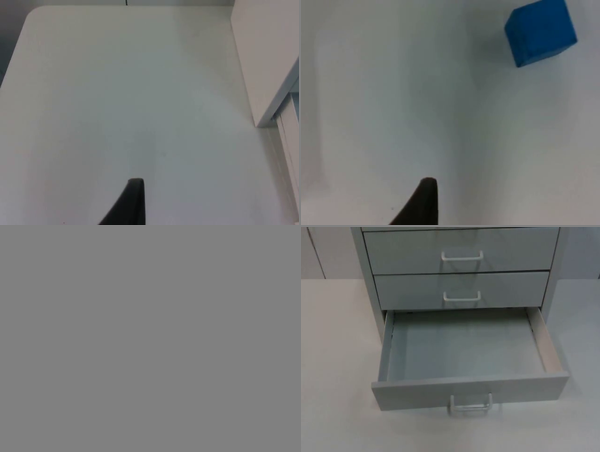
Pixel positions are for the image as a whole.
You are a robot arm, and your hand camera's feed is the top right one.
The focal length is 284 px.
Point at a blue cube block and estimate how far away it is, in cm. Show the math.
Pixel: (540, 31)
Edges: (508, 41), (571, 19)
Size in the image = √((571 − 508)² + (41 − 19)²) = 67 px
True size ≈ 6.5 cm
Distance from the camera = focal length × true size ÷ size in the image = 284 × 6.5 ÷ 67 = 27.6 cm
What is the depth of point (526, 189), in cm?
32.3
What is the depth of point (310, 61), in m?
0.328
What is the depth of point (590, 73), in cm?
32.4
